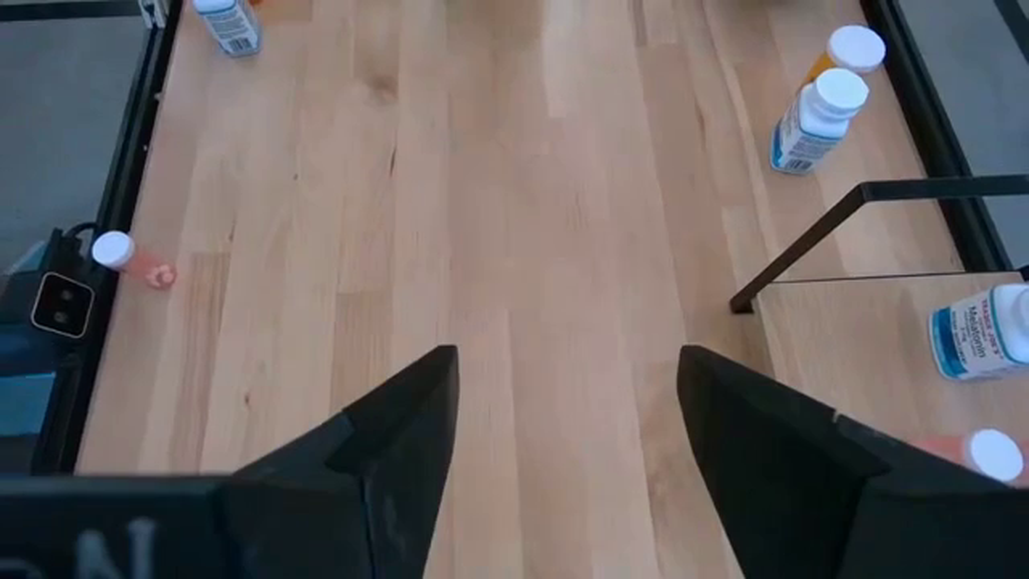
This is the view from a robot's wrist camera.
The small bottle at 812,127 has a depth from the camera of 0.414 meters.
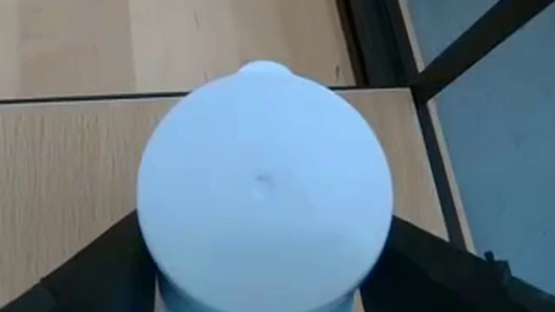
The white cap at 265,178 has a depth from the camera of 0.082 meters.
